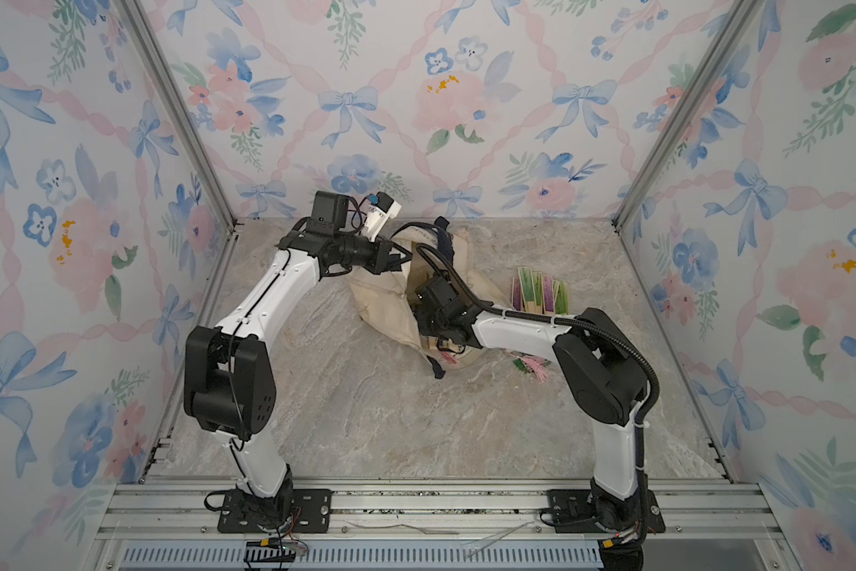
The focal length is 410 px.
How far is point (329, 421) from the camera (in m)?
0.867
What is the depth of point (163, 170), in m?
0.931
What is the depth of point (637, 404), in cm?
56.0
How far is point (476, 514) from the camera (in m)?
0.771
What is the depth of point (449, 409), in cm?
88.7
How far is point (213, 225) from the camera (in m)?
1.199
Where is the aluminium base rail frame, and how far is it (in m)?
(378, 524), 0.751 m
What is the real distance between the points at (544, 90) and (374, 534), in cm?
100.5
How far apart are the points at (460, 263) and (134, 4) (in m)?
0.828
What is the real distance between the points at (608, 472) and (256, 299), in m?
0.588
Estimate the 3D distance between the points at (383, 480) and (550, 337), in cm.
48.1
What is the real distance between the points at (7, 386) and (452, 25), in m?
0.974
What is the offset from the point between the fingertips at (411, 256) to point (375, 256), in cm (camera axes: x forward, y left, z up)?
-8.3, 6.7, -0.2
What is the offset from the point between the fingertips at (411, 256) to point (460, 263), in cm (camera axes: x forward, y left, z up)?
7.5, -11.2, -1.4
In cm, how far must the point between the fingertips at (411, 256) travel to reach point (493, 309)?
21.4
